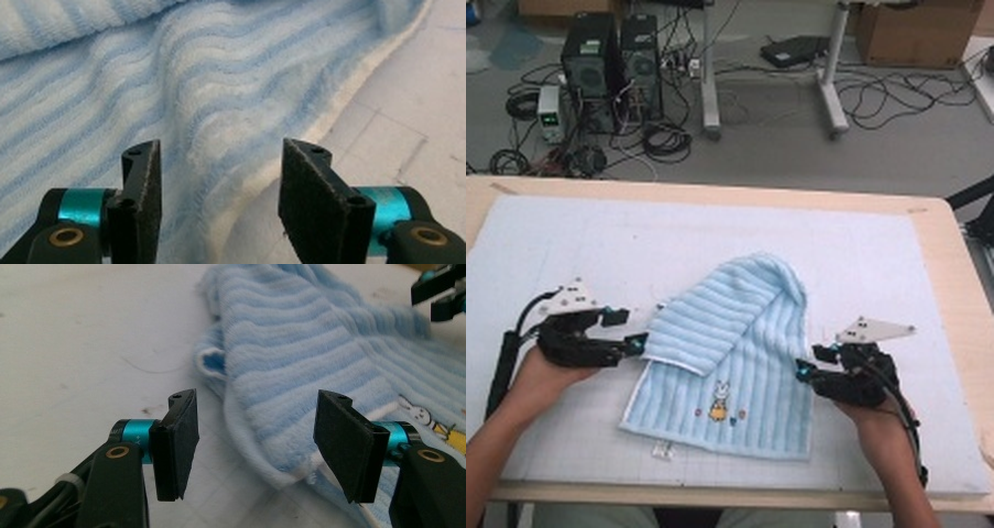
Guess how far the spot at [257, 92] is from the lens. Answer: The camera is 14.6 centimetres from the spot at [257, 92].
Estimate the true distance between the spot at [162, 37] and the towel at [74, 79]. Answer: Estimated: 4.6 centimetres.
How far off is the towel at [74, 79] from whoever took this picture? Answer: Looks like 17.4 centimetres.
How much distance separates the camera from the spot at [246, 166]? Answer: It's roughly 11.1 centimetres from the lens.
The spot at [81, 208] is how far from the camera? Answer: The depth is 7.2 centimetres.
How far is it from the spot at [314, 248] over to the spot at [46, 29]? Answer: My estimate is 16.2 centimetres.
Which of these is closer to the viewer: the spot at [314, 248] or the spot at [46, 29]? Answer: Should be the spot at [314, 248].
